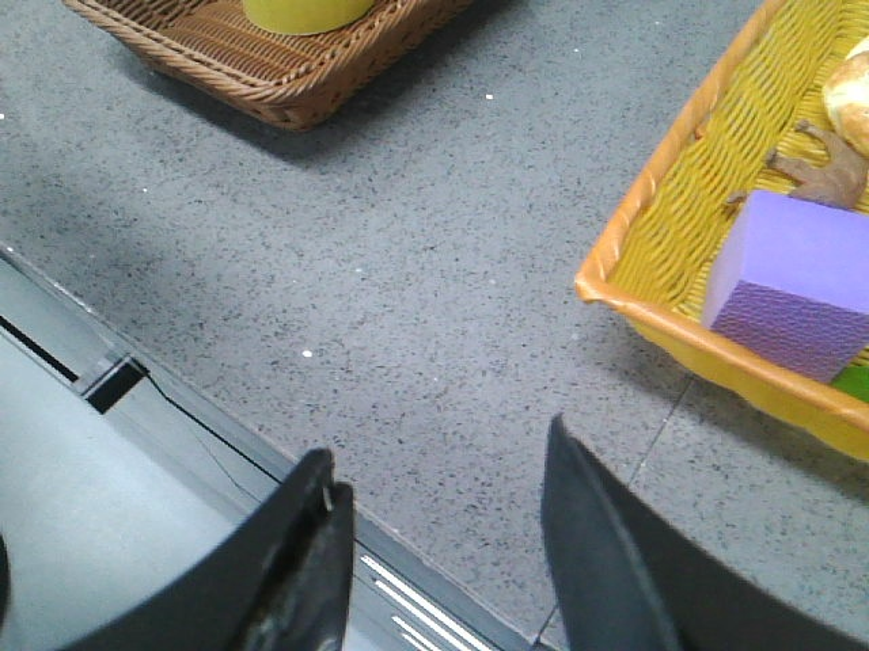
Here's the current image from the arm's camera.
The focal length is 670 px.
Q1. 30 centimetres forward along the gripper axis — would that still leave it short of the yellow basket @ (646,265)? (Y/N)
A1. N

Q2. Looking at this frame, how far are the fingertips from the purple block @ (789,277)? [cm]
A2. 22.9

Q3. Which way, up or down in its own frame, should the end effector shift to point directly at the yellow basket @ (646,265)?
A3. down

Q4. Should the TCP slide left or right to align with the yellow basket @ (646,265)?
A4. right

